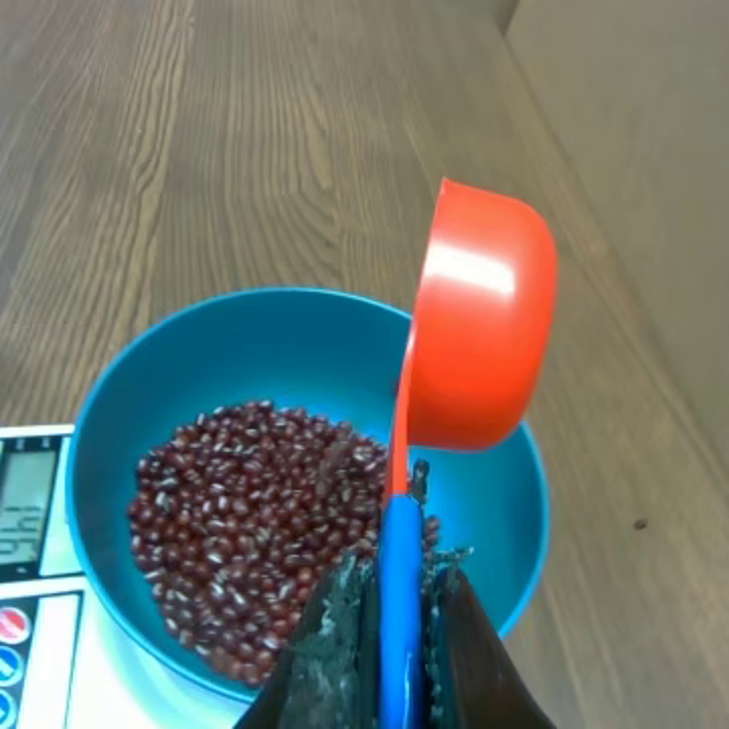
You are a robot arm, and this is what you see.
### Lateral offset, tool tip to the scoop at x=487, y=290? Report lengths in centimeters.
right 1.4 cm

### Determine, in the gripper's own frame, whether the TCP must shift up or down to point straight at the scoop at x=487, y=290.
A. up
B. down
A

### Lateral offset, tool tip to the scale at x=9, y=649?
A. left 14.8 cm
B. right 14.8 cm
A

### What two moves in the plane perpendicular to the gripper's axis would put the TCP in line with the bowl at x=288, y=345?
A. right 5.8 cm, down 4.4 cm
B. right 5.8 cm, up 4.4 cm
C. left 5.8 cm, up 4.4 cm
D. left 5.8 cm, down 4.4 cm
D

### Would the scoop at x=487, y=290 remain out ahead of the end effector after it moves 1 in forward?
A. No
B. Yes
B

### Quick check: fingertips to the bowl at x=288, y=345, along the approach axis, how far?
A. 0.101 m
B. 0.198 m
B

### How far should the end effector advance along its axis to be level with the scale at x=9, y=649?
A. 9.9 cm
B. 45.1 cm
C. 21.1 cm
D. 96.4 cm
A

